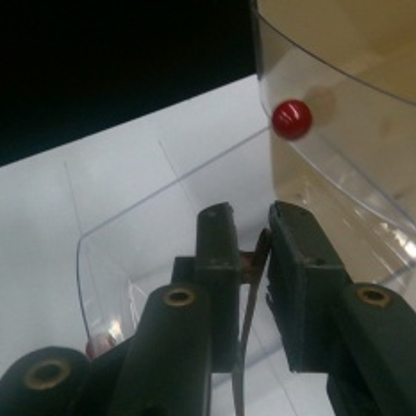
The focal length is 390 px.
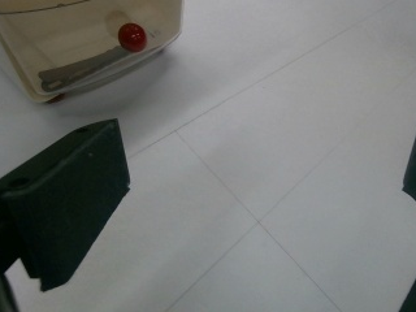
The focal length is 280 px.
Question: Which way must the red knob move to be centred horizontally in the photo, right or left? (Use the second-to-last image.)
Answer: Left.

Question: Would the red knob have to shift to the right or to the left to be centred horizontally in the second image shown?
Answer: Right.

